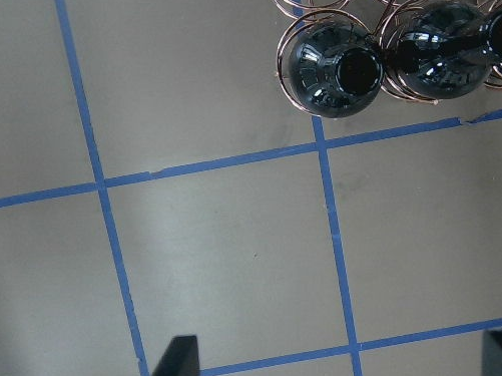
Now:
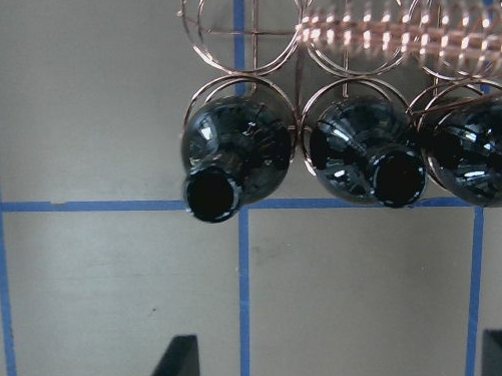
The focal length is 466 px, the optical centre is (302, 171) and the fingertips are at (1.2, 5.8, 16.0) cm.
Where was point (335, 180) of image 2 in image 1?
[427, 79]
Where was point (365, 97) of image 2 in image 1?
[436, 3]
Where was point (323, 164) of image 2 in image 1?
[415, 68]
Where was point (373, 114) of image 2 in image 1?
[450, 13]
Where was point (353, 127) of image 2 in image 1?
[436, 27]
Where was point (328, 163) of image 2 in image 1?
[420, 65]
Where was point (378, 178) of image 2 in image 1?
[493, 34]
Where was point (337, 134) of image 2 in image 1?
[422, 38]
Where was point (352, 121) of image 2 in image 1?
[433, 24]
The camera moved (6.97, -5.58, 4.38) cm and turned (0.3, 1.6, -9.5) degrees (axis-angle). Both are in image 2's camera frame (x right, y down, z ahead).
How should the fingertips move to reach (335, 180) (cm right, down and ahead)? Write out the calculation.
In image 1: (427, 79)
Lens distortion: small
Corrected for the turn = (427, 79) rotated by (-0.3, -1.6, 9.5) degrees = (426, 103)
Shift in x = 426 − 335 = 91 px
Pixels from centre = 426 − 302 = 124 px
Depth = (focal length × move right − pixels from centre × move ahead) / shift = (466 × 6.97 − 124 × 4.38) / 91 = (3248.02 − 543.12) / 91 = 2704.9 / 91 = 29.7 cm
Right of the camera = (x − centre x) × depth / focal length = (335 − 302) × 29.7 / 466 = 2.1 cm
Down from the camera = (y − centre y) × depth / focal length = (180 − 171) × 29.7 / 466 = 0.6 cm
From the fingertips = (right, down, depth) − fingertips = (2.1, 0.6, 29.7) − (1.2, 5.8, 16.0) = (0.9, -5.2, 13.7) cm
Is that point where the fingertips would close? no
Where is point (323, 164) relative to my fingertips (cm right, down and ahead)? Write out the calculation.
In image 1: (415, 68)
Lens distortion: small
Corrected for the turn = (415, 68) rotated by (-0.3, -1.6, 9.5) degrees = (416, 90)
Shift in x = 416 − 323 = 93 px
Pixels from centre = 416 − 302 = 114 px
Depth = (focal length × move right − pixels from centre × move ahead) / shift = (466 × 6.97 − 114 × 4.38) / 93 = (3248.02 − 499.32) / 93 = 2748.7 / 93 = 29.6 cm
Right of the camera = (x − centre x) × depth / focal length = (323 − 302) × 29.6 / 466 = 1.3 cm
Down from the camera = (y − centre y) × depth / focal length = (164 − 171) × 29.6 / 466 = -0.4 cm
From the fingertips = (right, down, depth) − fingertips = (1.3, -0.4, 29.6) − (1.2, 5.8, 16.0) = (0.1, -6.2, 13.6) cm
Is that point where the fingertips would close? no
